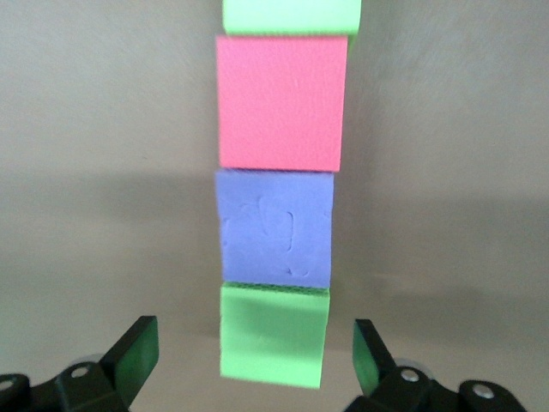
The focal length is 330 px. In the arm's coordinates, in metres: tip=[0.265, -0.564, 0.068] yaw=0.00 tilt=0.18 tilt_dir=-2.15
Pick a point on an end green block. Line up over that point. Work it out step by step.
End green block: at (274, 336)
Going straight down, the gripper lands at: (260, 319)
Gap right in the image ≈ 0.007 m
Gap up in the image ≈ -0.009 m
Image right, in the arm's axes = (cos(yaw), sin(yaw)) = (cos(0.00), sin(0.00)) = (1.000, 0.000)
Image up, in the arm's axes = (-sin(yaw), cos(yaw)) = (0.000, 1.000)
Move = gap right * image right + gap up * image up = 0.007 * (1.000, 0.000) + (-0.009) * (0.000, 1.000) = (0.007, -0.009) m
New position = tip + move = (0.265, -0.564) + (0.007, -0.009) = (0.272, -0.573) m
Length of the move = sqrt(0.007^2 + (-0.009)^2) = 0.011 m
Lined up to begin with (within 0.02 m)? 0.011 < 0.02, so yes
